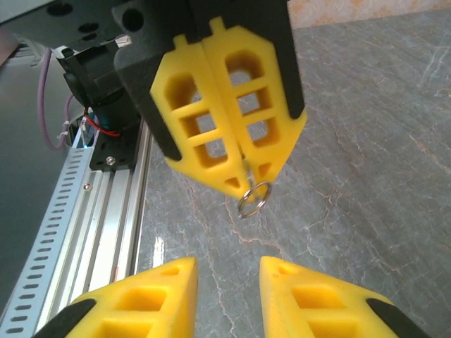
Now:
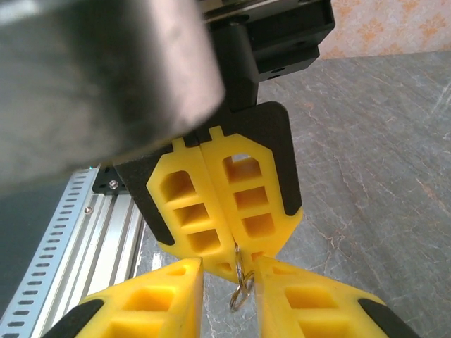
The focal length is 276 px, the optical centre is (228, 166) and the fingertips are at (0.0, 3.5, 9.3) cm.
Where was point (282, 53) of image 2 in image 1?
out of view
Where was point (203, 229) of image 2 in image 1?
[210, 140]
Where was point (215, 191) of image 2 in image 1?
[219, 95]
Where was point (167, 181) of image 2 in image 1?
[171, 86]
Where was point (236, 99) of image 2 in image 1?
out of view
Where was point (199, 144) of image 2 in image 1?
[200, 39]
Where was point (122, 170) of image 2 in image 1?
[124, 75]
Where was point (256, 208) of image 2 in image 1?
[260, 112]
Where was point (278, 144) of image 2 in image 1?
[279, 34]
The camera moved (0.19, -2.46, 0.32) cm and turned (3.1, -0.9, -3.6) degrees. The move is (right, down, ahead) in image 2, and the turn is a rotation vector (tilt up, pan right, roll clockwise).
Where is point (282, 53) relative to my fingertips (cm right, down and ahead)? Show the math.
Same point in image 1: out of view, so can't triangulate
Depth ≈ 10.7 cm
Right of the camera = (x − centre x) × depth ÷ focal length = (282 − 228) × 10.7 ÷ 276 = 2.1 cm
Down from the camera = (y − centre y) × depth ÷ focal length = (53 − 166) × 10.7 ÷ 276 = -4.4 cm
From the fingertips = (right, down, depth) − fingertips = (2.1, -4.4, 10.7) − (0.0, 3.5, 9.3) = (2.1, -7.9, 1.4) cm
Between the fingers? no
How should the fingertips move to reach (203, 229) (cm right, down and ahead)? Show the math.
Same point in image 1: (210, 140)
Lens distortion: small
Without the rotation = (210, 140) rotated by (-3.1, 0.9, 3.6) degrees = (216, 154)
Parallax in y = 154 − 229 = -75 px
Pixels from centre = 154 − 166 = -12 px
Depth = (focal length × move down − pixels from centre × move ahead) ÷ parallax = (276 × (-2.46) − (-12) × 0.32) ÷ (-75) = (-678.96 − (-3.84)) ÷ (-75) = -675.12 ÷ (-75) = 9.0 cm
Right of the camera = (x − centre x) × depth ÷ focal length = (203 − 228) × 9.0 ÷ 276 = -0.8 cm
Down from the camera = (y − centre y) × depth ÷ focal length = (229 − 166) × 9.0 ÷ 276 = 2.1 cm
From the fingertips = (right, down, depth) − fingertips = (-0.8, 2.1, 9.0) − (0.0, 3.5, 9.3) = (-0.8, -1.4, -0.3) cm
Between the fingers? maybe
